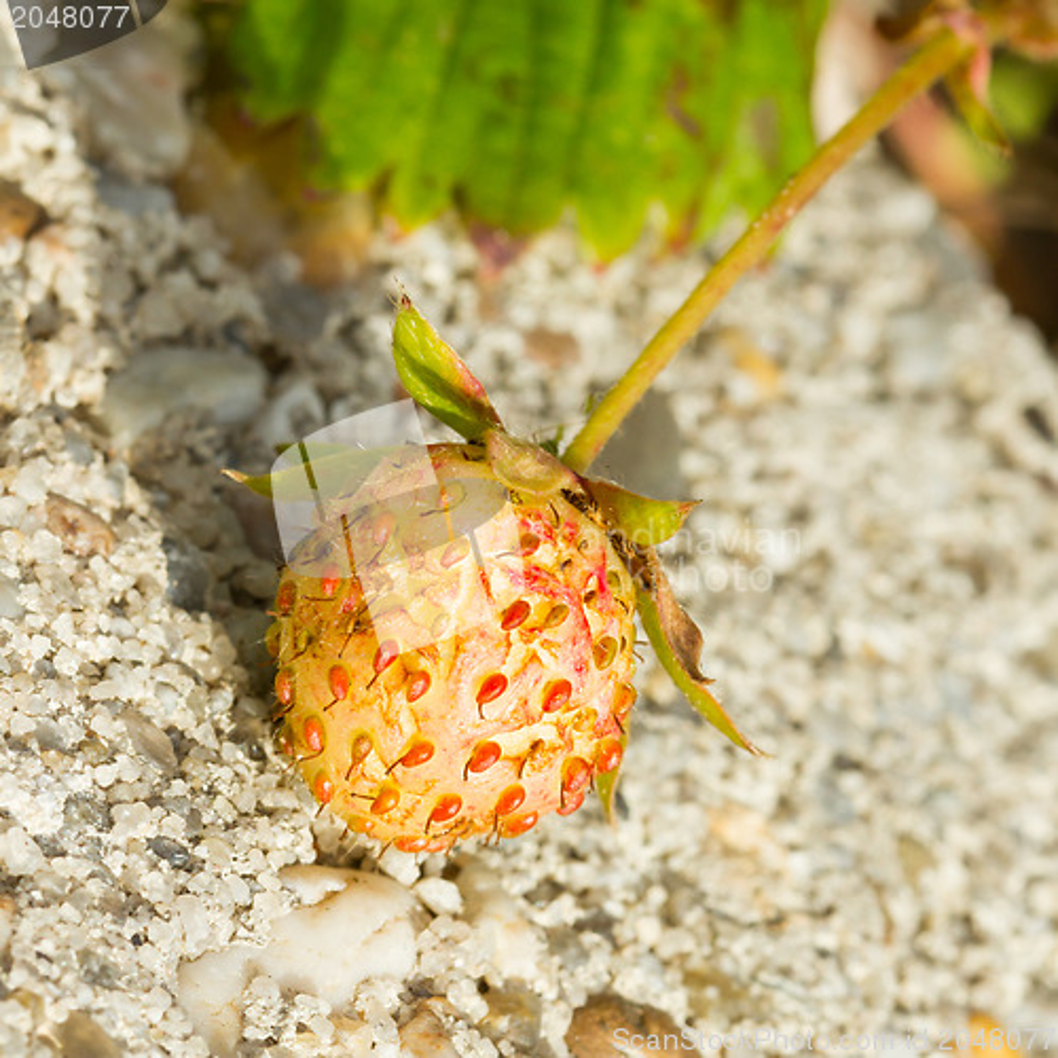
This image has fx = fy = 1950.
Judging by the image, how wide do you think the unripe strawberry located at (464, 621) is? Answer in centimeters. ~1.4cm
how far away is the small stone located at (183, 390) from the green sepal located at (680, 648)
Answer in centimeters. ~2.6cm
Now find how far the unripe strawberry located at (464, 621) is from the strawberry stem located at (762, 238). Answer in centimeters. ~2.3cm
